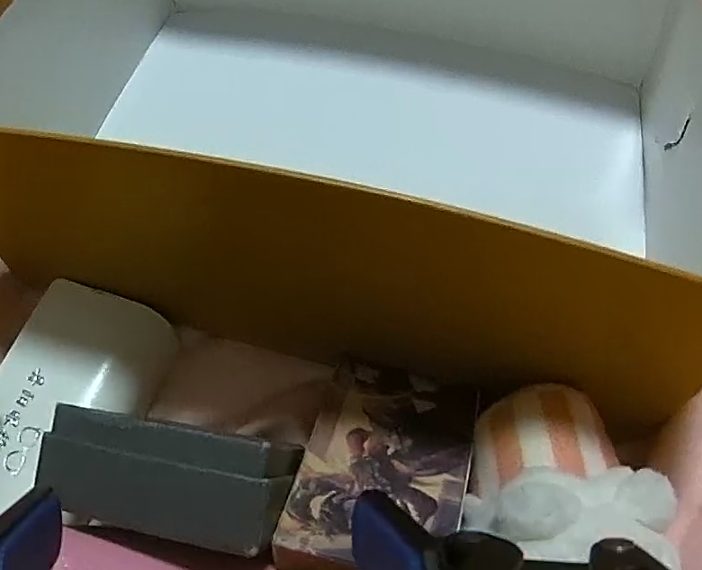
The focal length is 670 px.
Is the spot at pixel (115, 470) at less than 26 centimetres from the camera?
Answer: Yes.
The spot at pixel (192, 303) nearer to the lens than the spot at pixel (535, 100)?
Answer: Yes.
In this picture, how far from the camera is the spot at pixel (590, 527) (cm)? Digits only.
Answer: 18.2
How far away does the spot at pixel (213, 346) sit from the point where this was shot (cm)? Digits only.
Answer: 28.1
Is the separation between the spot at pixel (226, 203) and the camera under 30 centimetres?
Answer: Yes.
depth from camera for the spot at pixel (333, 387)
I need it in cm. Digits only.
Answer: 25.6
